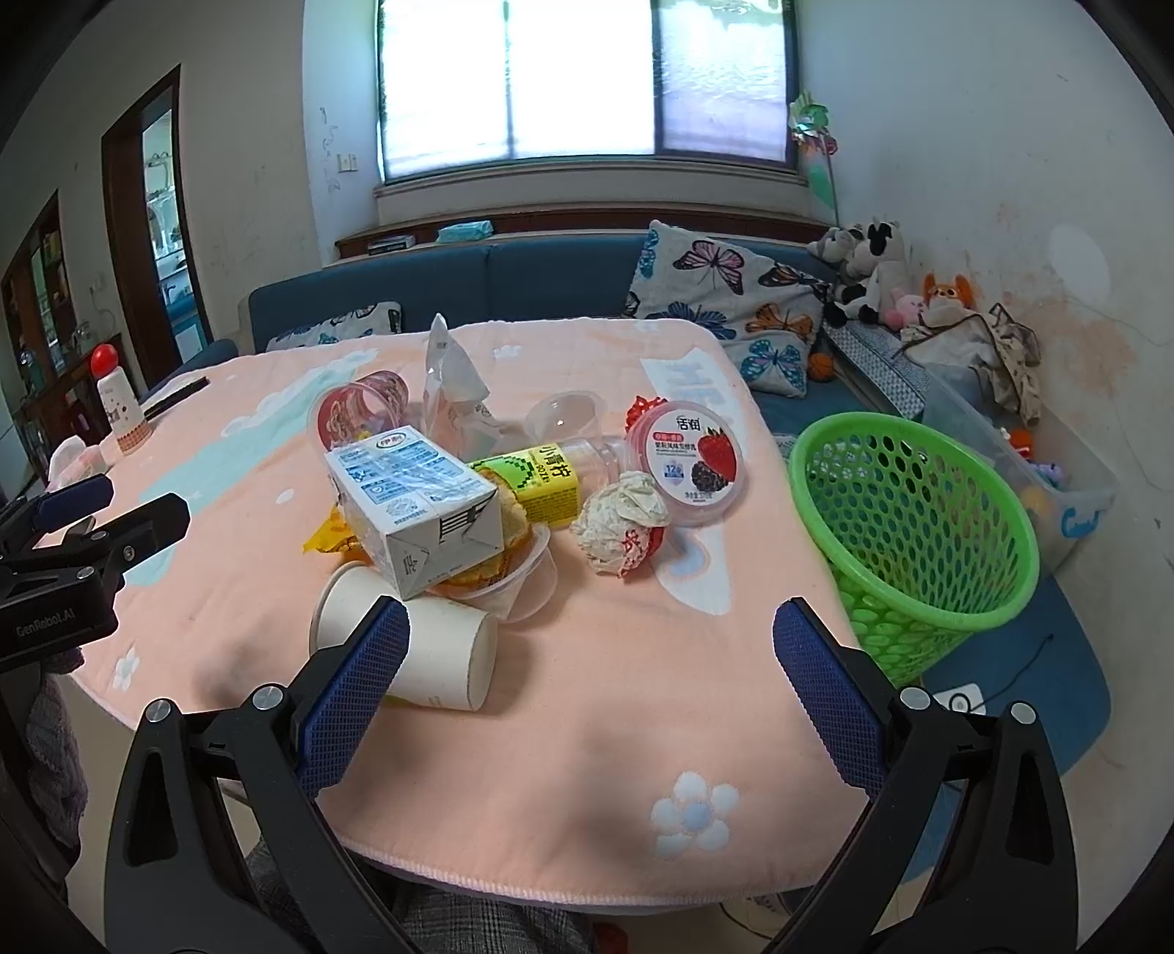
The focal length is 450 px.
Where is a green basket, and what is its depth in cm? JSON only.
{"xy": [917, 536], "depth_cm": 43.1}
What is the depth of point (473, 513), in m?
0.211
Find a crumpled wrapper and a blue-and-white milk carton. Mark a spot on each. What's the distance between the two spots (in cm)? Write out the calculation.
Crumpled wrapper: at (624, 532), depth ≈ 26.5 cm
Blue-and-white milk carton: at (411, 499), depth ≈ 20.2 cm
Difference across the image ≈ 10.7 cm
Depth difference = 26.5 - 20.2 = 6.3 cm
Distance = √(difference across the image² + depth difference²) = √(10.7² + 6.3²) = 12.4 cm
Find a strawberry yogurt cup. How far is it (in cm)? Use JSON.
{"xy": [693, 459], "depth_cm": 31.6}
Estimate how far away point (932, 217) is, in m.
0.865
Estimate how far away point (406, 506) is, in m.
0.196
